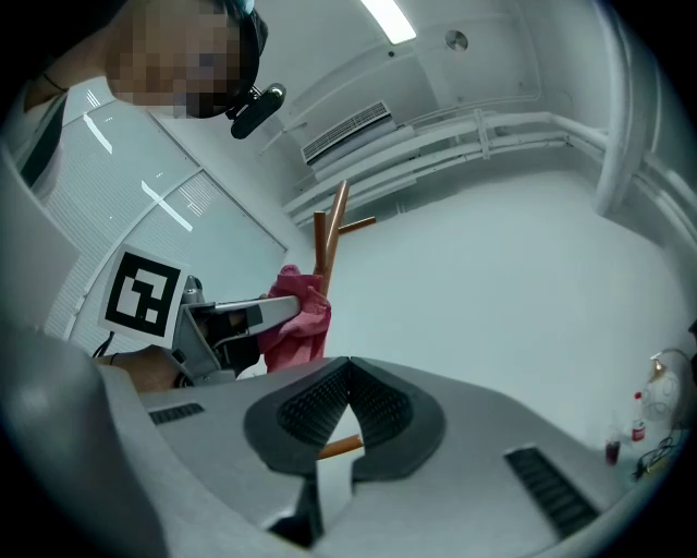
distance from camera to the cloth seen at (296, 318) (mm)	186
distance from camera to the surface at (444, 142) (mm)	930
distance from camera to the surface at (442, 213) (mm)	1043
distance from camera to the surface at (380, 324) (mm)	890
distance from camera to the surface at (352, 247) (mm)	1366
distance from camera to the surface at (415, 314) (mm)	814
